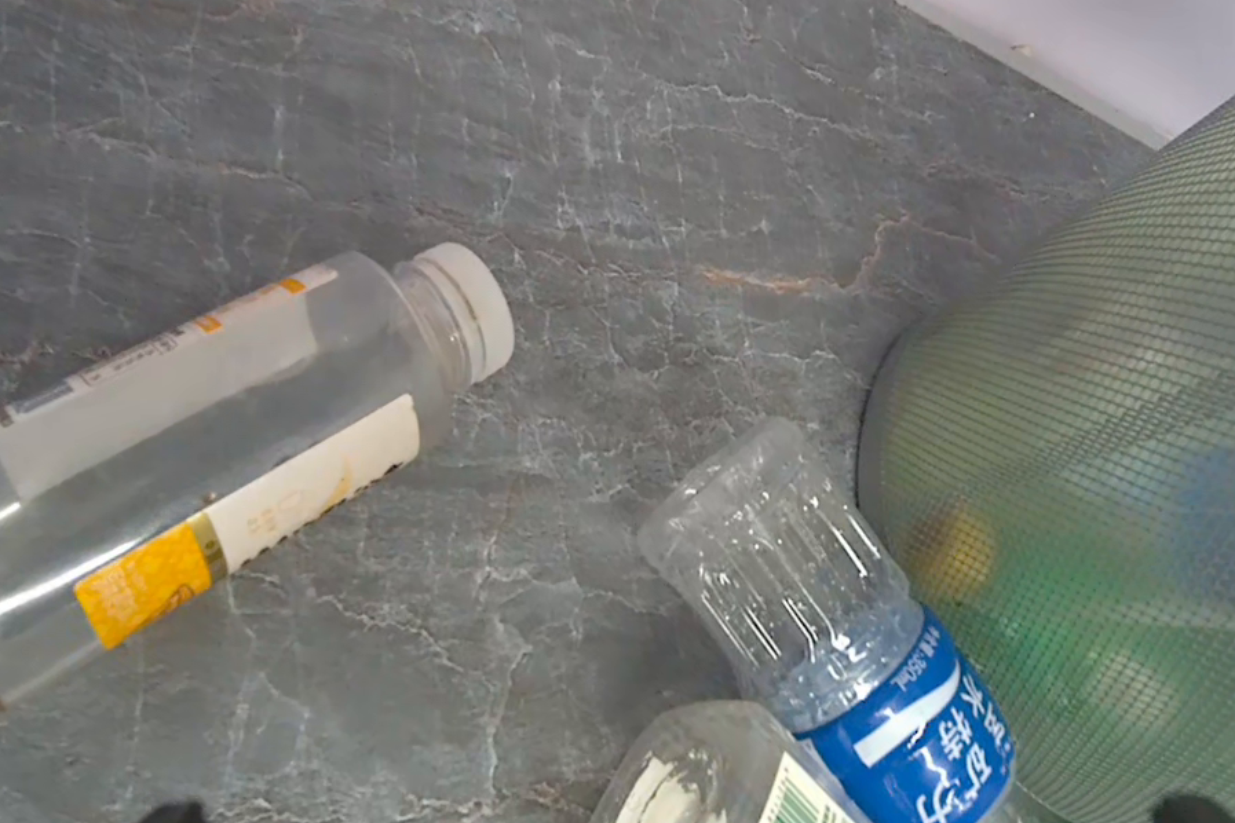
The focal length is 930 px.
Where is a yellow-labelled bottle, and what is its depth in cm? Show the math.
Pixel: (185, 463)
Opposite edges: (145, 341), (258, 554)
Apparent span = sqrt((258 - 145)^2 + (554 - 341)^2) = 241 px
Actual span ≈ 5.4 cm
Depth = focal length * actual span / apparent span = 930 * 5.4 / 241 = 20.8 cm
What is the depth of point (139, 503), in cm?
20.6
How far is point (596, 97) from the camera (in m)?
0.38
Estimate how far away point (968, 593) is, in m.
0.31
